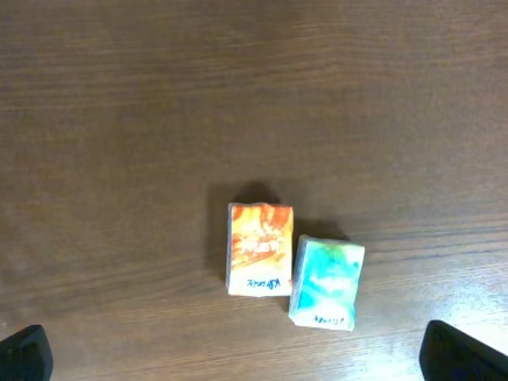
| fingertips to the teal packet along approach axis | 19.3 cm |
| fingertip-to-orange pack distance | 21.3 cm |
| the teal packet lateral side relative to the gripper | Right |
